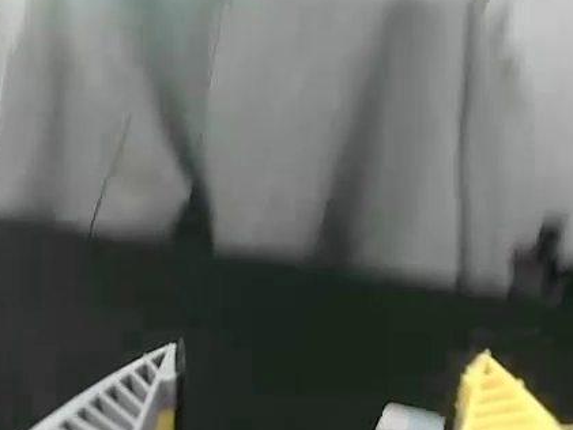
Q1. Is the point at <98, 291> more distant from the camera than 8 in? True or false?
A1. True

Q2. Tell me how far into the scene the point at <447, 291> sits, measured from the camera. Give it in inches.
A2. 21.1

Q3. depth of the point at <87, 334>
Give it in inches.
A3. 16.4

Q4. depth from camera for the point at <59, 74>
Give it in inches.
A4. 24.1

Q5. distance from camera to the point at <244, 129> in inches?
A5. 25.6

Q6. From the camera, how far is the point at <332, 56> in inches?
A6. 24.0

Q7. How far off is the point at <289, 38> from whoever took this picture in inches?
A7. 23.7

